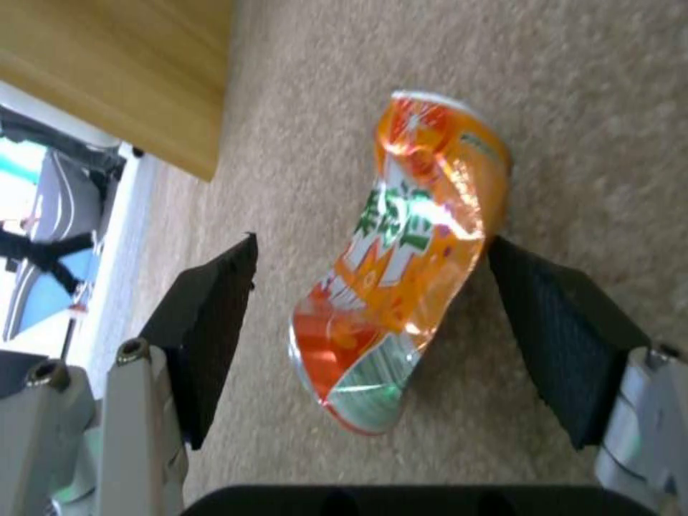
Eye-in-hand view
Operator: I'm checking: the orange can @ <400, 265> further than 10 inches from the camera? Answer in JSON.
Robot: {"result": false}
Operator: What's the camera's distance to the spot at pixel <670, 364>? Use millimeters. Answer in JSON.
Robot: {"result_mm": 71}
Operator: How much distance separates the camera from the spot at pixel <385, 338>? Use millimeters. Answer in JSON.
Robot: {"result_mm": 130}
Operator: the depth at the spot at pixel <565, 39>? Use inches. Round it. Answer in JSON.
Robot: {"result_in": 5}
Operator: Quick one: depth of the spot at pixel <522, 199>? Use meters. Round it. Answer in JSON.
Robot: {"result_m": 0.14}
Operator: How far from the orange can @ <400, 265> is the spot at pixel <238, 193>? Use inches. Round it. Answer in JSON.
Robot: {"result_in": 13}
